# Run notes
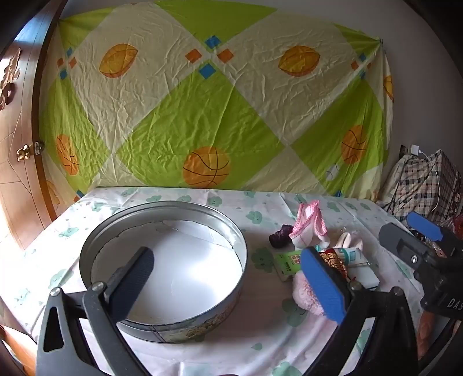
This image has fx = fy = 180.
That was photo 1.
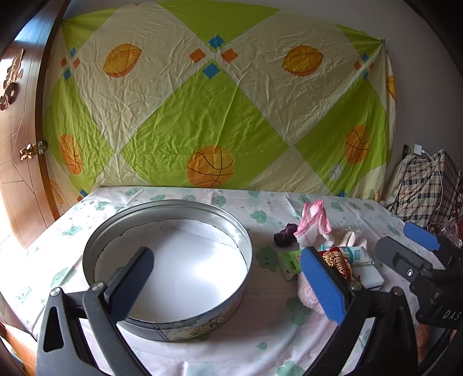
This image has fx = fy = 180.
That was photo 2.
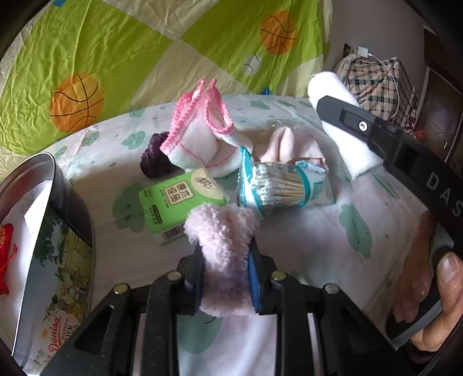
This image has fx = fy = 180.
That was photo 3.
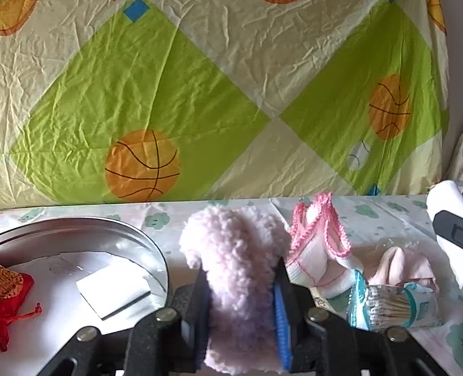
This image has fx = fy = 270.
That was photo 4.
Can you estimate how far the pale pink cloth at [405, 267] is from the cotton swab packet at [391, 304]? 66 millimeters.
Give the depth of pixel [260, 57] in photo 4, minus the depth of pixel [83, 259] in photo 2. 247 millimeters.
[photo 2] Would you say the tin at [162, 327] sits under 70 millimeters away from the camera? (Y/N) N.
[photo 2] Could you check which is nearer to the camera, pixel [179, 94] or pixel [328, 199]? Pixel [179, 94].
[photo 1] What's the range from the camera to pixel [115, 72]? 361 millimeters.
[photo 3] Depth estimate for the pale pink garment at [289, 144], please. 176 millimeters.
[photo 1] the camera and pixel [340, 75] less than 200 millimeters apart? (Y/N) N.
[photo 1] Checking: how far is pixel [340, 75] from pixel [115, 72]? 736 millimeters.
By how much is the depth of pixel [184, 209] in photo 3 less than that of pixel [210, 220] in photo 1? 221 millimeters.
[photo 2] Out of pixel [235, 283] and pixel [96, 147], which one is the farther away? Pixel [96, 147].
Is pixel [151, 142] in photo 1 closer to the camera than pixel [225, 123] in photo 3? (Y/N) N.
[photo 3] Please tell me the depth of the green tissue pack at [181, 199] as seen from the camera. 138 millimeters.
